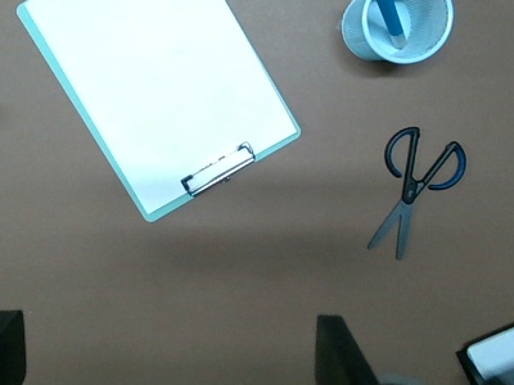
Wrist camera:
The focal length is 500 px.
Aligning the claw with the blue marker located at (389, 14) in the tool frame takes 20.2 cm to the right and 15.4 cm up.
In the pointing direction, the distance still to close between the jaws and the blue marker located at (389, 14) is 36.5 cm.
